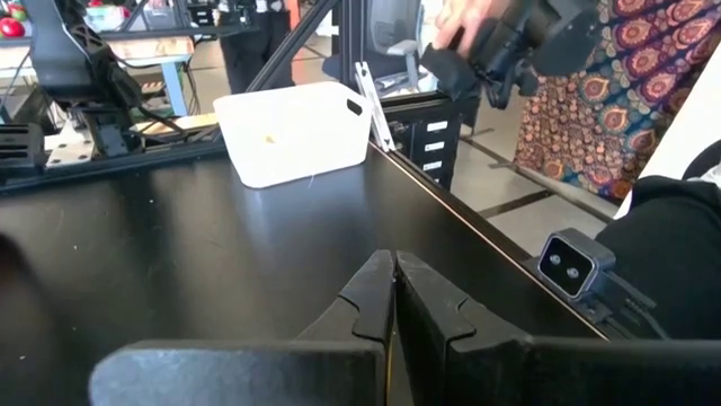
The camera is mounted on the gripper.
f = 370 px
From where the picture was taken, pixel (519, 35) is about 28.7cm away.
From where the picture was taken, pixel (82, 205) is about 42.4cm away.
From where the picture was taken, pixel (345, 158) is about 50.2cm away.
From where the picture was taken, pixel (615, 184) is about 184.7cm away.
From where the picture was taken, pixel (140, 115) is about 57.6cm away.
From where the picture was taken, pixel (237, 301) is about 30.8cm away.
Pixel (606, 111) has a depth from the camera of 175.5cm.
